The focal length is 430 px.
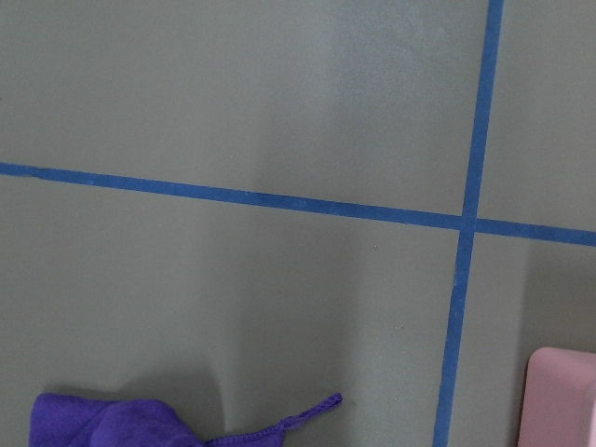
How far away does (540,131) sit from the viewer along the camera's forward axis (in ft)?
0.960

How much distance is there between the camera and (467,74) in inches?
11.81

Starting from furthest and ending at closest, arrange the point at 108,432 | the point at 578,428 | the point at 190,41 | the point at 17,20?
the point at 17,20 → the point at 190,41 → the point at 108,432 → the point at 578,428

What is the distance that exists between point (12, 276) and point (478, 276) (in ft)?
1.171

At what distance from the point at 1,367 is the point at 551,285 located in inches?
16.57

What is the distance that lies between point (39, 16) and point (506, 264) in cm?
40.5

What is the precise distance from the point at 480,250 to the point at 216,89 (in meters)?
0.223

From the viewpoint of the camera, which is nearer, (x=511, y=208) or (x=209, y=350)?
(x=511, y=208)

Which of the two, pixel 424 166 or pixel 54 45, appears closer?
pixel 424 166

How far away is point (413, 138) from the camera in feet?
0.998

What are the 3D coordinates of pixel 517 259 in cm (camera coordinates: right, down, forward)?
(14.9, 2.5, 29.3)

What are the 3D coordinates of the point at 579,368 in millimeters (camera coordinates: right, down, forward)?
(149, 78, 228)

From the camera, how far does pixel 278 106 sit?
318 mm

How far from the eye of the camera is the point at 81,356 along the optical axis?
0.336 meters

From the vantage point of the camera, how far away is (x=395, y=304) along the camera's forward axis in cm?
30.4

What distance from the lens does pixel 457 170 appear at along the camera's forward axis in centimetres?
29.9

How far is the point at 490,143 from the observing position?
0.297m

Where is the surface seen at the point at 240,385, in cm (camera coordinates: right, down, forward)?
(-4.3, 12.0, 31.7)

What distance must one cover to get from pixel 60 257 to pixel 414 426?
0.295 metres

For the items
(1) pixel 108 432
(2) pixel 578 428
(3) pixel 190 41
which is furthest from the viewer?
(3) pixel 190 41

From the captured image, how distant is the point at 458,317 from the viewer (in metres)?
0.298

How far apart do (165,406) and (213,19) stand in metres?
0.290

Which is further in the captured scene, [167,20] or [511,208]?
[167,20]
